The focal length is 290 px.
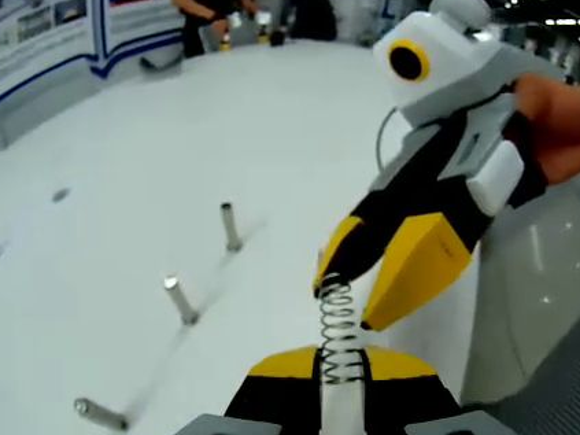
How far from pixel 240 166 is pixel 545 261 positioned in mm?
421

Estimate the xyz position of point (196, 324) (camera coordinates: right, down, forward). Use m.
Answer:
(-0.086, 0.095, 0.241)

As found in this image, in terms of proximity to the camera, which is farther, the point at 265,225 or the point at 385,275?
the point at 265,225

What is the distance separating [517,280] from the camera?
244 millimetres

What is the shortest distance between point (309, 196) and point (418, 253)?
276 mm

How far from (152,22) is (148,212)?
2.332 m

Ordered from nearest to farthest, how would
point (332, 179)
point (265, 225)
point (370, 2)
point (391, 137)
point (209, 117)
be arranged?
point (265, 225), point (332, 179), point (391, 137), point (209, 117), point (370, 2)

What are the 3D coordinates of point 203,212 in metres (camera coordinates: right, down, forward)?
(-0.108, -0.006, 0.354)

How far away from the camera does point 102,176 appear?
42.0cm

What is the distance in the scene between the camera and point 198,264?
0.293 metres

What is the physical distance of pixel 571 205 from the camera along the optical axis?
20.0cm

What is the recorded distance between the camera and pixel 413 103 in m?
0.159

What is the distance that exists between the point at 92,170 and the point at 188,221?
0.883ft

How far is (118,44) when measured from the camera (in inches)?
65.05

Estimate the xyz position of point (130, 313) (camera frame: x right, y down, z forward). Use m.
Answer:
(-0.159, 0.092, 0.244)

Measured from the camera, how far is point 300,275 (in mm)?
283

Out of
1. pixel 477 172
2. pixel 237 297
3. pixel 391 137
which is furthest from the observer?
pixel 391 137

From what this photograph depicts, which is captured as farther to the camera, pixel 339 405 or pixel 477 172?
pixel 339 405

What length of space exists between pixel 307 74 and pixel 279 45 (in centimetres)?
66.3

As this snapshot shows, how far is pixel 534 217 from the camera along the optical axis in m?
0.255

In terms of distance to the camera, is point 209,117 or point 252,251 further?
point 209,117

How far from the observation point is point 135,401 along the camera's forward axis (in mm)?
181

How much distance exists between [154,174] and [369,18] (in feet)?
9.138
